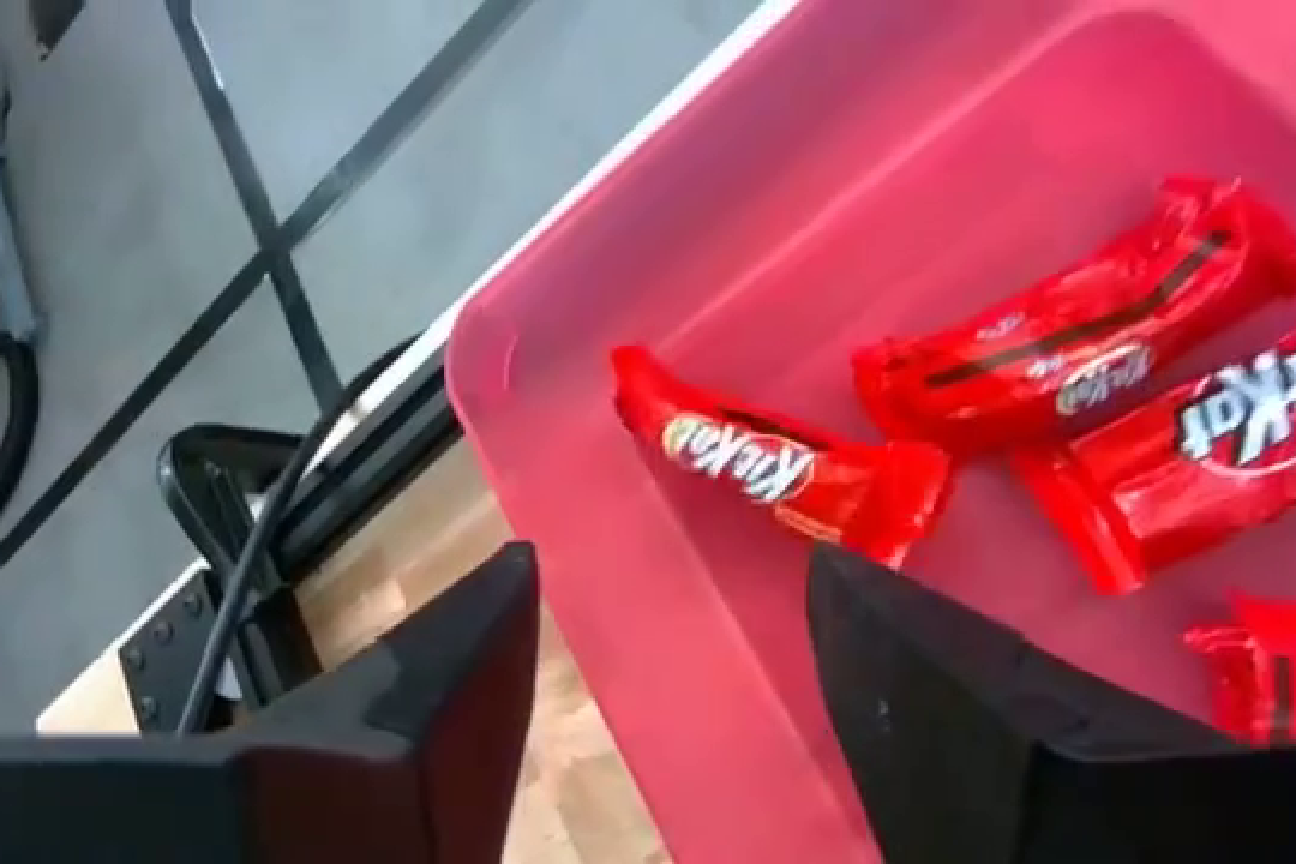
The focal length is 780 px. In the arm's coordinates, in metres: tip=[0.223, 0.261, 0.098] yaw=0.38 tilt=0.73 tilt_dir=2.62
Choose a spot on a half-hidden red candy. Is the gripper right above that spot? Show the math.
Half-hidden red candy: at (1246, 442)
Where the gripper would land: (840, 584)
Offset right in the picture ≈ 0.082 m
Offset up in the picture ≈ 0.025 m
Picture right, in the arm's axes = (cos(yaw), sin(yaw)) = (cos(0.38), sin(0.38)) = (0.929, 0.371)
Picture up, in the arm's axes = (-sin(yaw), cos(yaw)) = (-0.371, 0.929)
Move = offset right × picture right + offset up × picture up = 0.082 × (0.929, 0.371) + 0.025 × (-0.371, 0.929) = (0.067, 0.054) m
New position = tip + move = (0.223, 0.261) + (0.067, 0.054) = (0.290, 0.315) m
Distance to move = √(0.067² + 0.054²) = 0.086 m
Lined up (within 0.02 m)? 0.086 ≥ 0.02, so no
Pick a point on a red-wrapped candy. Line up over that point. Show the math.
Red-wrapped candy: at (855, 493)
Where the gripper would land: (840, 584)
Offset right in the picture ≈ 0.012 m
Offset up in the picture ≈ 0.019 m
Picture right, in the arm's axes = (cos(yaw), sin(yaw)) = (cos(0.38), sin(0.38)) = (0.929, 0.371)
Picture up, in the arm's axes = (-sin(yaw), cos(yaw)) = (-0.371, 0.929)
Move = offset right × picture right + offset up × picture up = 0.012 × (0.929, 0.371) + 0.019 × (-0.371, 0.929) = (0.004, 0.022) m
New position = tip + move = (0.223, 0.261) + (0.004, 0.022) = (0.227, 0.283) m
Distance to move = √(0.004² + 0.022²) = 0.022 m
Lined up before the move (within 0.02 m)? 0.022 ≥ 0.02, so no
